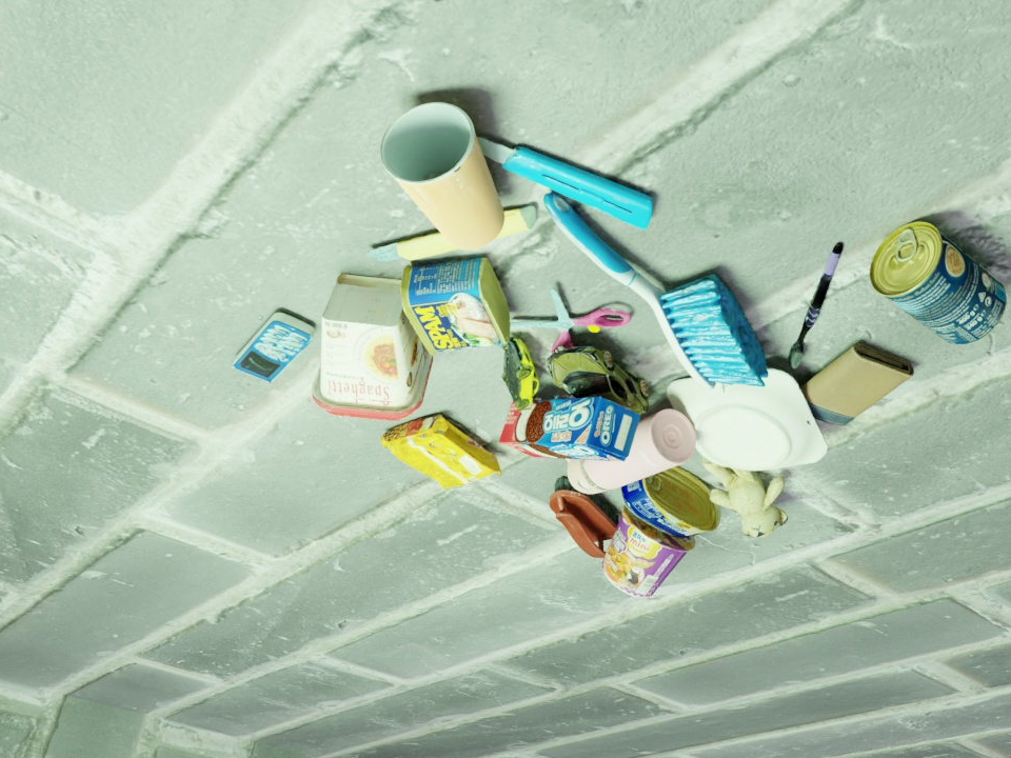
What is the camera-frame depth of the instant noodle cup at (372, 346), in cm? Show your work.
Opposite edges: (372, 276), (372, 419)
Physical size parallel to the image plane ≈ 14.8 cm
Size in pixels = 419 - 276 = 143 px
Focal length ≈ 970 px
Distance from the camera = focal length × physical size / size in pixels = 970 × 14.8 / 143 = 100.4 cm
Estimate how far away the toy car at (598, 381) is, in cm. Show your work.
Opposite edges: (548, 362), (648, 389)
Physical size parallel to the image plane ≈ 11.6 cm
Size in pixels = √((648 - 548)² + (389 - 362)²) = 104 px
Distance from the camera = focal length × physical size / size in pixels = 970 × 11.6 / 104 = 108.2 cm
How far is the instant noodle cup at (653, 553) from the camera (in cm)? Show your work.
Opposite edges: (620, 512), (693, 547)
Physical size parallel to the image plane ≈ 11.1 cm
Size in pixels = √((693 - 620)² + (547 - 512)²) = 81 px
Distance from the camera = focal length × physical size / size in pixels = 970 × 11.1 / 81 = 132.9 cm
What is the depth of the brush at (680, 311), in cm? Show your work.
Opposite edges: (553, 191), (726, 384)
Physical size parallel to the image plane ≈ 25.4 cm
Size in pixels = √((726 - 553)² + (384 - 191)²) = 259 px
Distance from the camera = focal length × physical size / size in pixels = 970 × 25.4 / 259 = 95.1 cm
